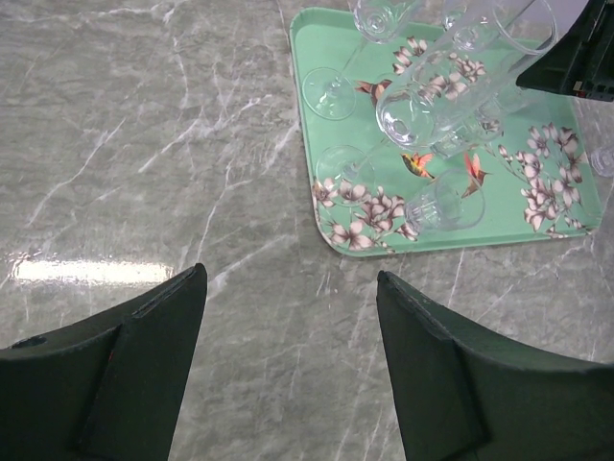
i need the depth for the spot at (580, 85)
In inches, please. 15.6
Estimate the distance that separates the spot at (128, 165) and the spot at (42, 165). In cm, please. 7.1
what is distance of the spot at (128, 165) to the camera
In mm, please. 358
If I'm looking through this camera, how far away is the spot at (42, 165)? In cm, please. 33.5
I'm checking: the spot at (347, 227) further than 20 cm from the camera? yes
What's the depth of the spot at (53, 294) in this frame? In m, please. 0.315
